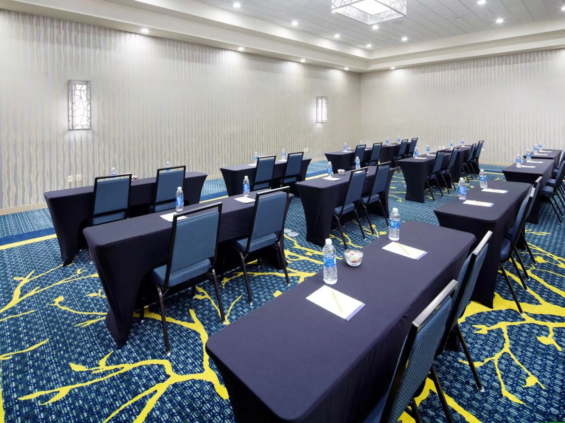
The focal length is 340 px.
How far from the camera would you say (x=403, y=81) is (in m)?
13.4

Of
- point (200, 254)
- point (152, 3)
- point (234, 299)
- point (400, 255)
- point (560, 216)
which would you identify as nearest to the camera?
point (400, 255)

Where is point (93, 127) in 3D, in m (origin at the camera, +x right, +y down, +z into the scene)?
(-3.94, -1.75, 7.09)

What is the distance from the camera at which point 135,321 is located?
2858mm

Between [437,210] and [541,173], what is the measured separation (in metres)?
3.03

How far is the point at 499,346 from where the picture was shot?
2475 millimetres

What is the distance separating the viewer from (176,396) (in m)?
2.07

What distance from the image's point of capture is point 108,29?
281 inches

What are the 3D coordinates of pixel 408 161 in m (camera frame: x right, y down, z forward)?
(2.55, -1.02, 6.88)

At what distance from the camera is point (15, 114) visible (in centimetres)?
607

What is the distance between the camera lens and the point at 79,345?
2568mm

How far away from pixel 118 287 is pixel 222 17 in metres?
7.68

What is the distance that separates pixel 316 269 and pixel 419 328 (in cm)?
273

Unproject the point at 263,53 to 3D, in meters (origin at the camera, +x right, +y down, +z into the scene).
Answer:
(-0.58, -4.69, 10.06)

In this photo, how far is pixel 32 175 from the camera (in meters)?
6.42

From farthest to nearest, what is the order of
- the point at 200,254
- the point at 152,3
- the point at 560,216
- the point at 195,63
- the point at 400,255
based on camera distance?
the point at 195,63
the point at 152,3
the point at 560,216
the point at 200,254
the point at 400,255

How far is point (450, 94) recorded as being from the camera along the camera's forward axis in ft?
40.1

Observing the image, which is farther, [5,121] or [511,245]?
[5,121]

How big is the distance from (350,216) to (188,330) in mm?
3299

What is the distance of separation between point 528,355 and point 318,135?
1123 centimetres

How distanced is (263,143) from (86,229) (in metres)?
8.50

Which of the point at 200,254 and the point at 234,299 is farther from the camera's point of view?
the point at 234,299

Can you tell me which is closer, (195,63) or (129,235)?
(129,235)
